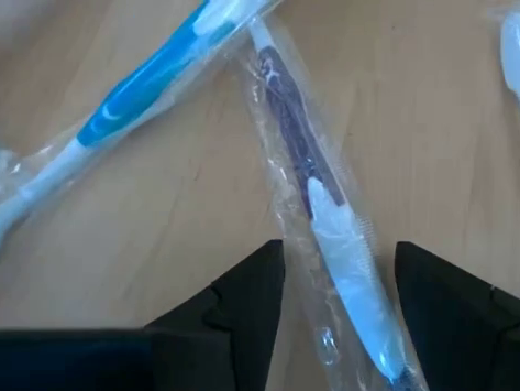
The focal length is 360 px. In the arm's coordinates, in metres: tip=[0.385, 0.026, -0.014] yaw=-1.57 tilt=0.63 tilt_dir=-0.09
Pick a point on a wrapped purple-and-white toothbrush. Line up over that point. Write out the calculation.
Wrapped purple-and-white toothbrush: at (322, 230)
Going straight down, the gripper lands at: (343, 257)
Gap right in the picture: about -0.006 m
Gap up in the picture: about 0.008 m
Picture right, in the arm's axes = (cos(yaw), sin(yaw)) = (cos(-1.57), sin(-1.57)) = (0.001, -1.000)
Picture up, in the arm's axes = (-sin(yaw), cos(yaw)) = (1.000, 0.001)
Move = gap right * picture right + gap up * picture up = -0.006 * (0.001, -1.000) + 0.008 * (1.000, 0.001) = (0.008, 0.006) m
Goal = tip + move = (0.385, 0.026) + (0.008, 0.006) = (0.393, 0.032) m
Distance to move = sqrt(0.008^2 + 0.006^2) = 0.010 m
Lined up before moving (within 0.02 m)? 0.010 < 0.02, so yes
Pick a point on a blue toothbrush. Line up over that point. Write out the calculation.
Blue toothbrush: at (140, 94)
Going straight down, the gripper lands at: (343, 257)
Gap right in the picture: about -0.061 m
Gap up in the picture: about 0.046 m
Picture right, in the arm's axes = (cos(yaw), sin(yaw)) = (cos(-1.57), sin(-1.57)) = (0.001, -1.000)
Picture up, in the arm's axes = (-sin(yaw), cos(yaw)) = (1.000, 0.001)
Move = gap right * picture right + gap up * picture up = -0.061 * (0.001, -1.000) + 0.046 * (1.000, 0.001) = (0.046, 0.061) m
Goal = tip + move = (0.385, 0.026) + (0.046, 0.061) = (0.431, 0.087) m
Distance to move = sqrt(0.046^2 + 0.061^2) = 0.076 m
Lined up before moving (within 0.02 m)? 0.076 >= 0.02, so no
